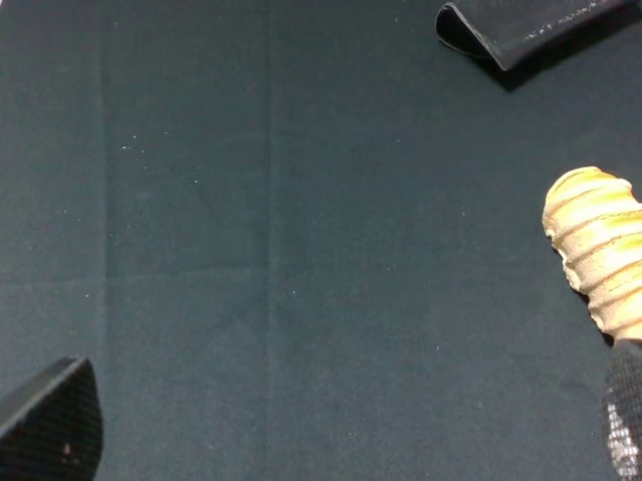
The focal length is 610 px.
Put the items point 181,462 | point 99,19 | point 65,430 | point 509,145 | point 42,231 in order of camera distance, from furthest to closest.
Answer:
1. point 99,19
2. point 509,145
3. point 42,231
4. point 181,462
5. point 65,430

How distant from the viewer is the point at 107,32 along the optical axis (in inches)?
20.23

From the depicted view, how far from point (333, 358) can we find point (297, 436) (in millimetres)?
50

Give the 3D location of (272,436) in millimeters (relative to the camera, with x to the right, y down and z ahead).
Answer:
(-28, 113, 348)

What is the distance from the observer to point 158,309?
0.387 meters

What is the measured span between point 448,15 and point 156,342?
33.1 centimetres

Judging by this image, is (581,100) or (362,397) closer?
(362,397)

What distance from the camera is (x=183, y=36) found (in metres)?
0.513

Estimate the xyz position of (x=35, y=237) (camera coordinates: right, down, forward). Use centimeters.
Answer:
(-19.1, 0.0, 41.2)

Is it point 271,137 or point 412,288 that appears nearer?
point 412,288

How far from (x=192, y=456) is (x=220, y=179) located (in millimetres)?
189

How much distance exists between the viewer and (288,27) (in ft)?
1.705

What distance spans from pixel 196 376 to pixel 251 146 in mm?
176

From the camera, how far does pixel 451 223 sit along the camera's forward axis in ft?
1.380

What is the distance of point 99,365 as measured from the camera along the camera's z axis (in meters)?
0.368

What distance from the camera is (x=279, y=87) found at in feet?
1.589

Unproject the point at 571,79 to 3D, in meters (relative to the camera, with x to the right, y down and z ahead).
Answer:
(0.199, -0.126, 0.490)

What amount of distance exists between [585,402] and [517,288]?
0.078 metres

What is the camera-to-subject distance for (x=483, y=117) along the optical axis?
1.541ft

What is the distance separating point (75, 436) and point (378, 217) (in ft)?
1.089

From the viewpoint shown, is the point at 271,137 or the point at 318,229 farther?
the point at 271,137

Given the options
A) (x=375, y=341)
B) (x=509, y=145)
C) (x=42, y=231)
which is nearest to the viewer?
(x=375, y=341)

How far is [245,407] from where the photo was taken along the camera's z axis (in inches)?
14.02
